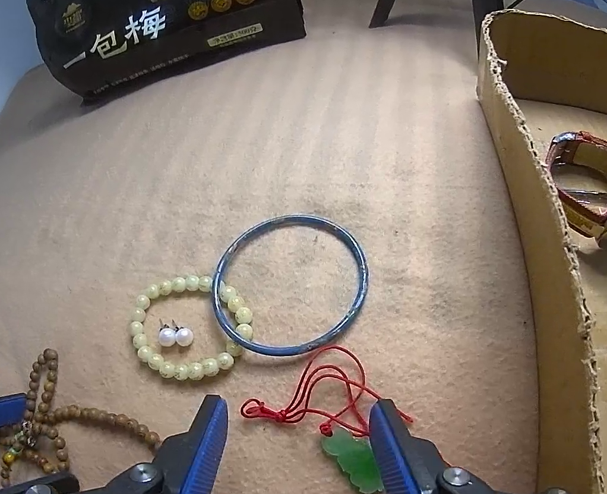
[INFO] depth order the cardboard box @ (x=558, y=282) vs the spot at (x=264, y=10) - farther: the spot at (x=264, y=10)
[INFO] which farther the spot at (x=494, y=119) vs the black packet @ (x=171, y=15): the black packet @ (x=171, y=15)
[INFO] the spot at (x=479, y=262) range from camera: 14.9 cm
[INFO] depth at the spot at (x=122, y=307): 18.0 cm
[INFO] the spot at (x=479, y=262) to the black packet @ (x=171, y=15) dist: 29.3 cm
[INFO] depth to the spot at (x=163, y=372): 15.2 cm
